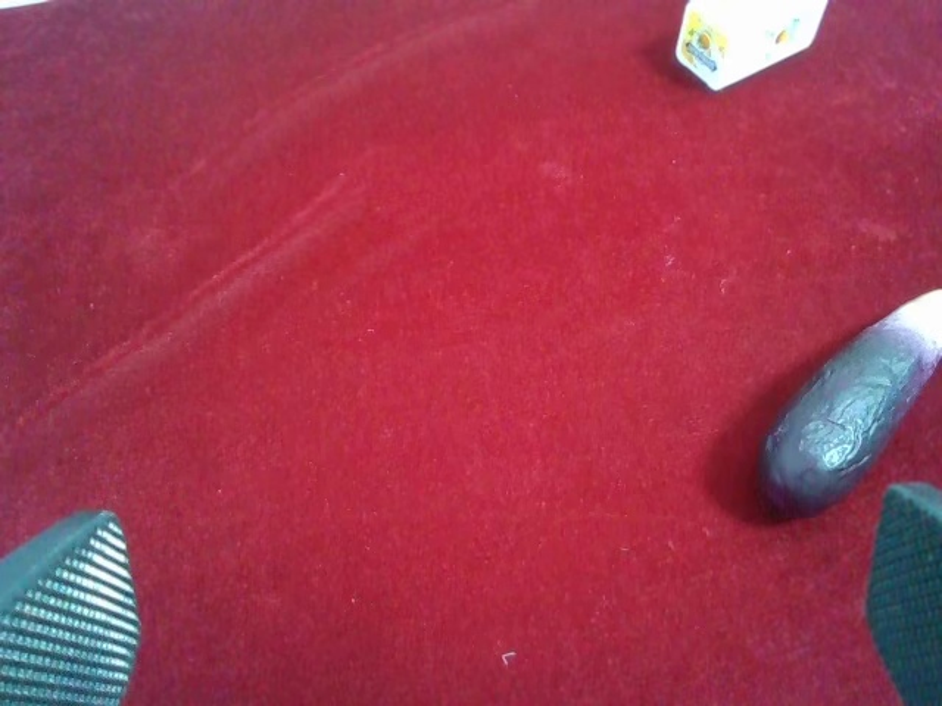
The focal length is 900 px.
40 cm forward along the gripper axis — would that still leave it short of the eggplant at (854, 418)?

no

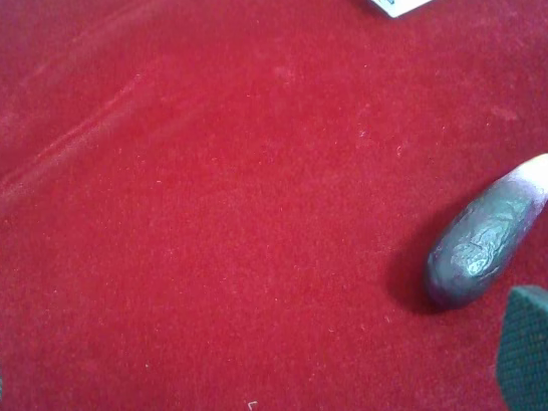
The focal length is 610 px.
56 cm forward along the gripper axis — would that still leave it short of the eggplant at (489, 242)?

no

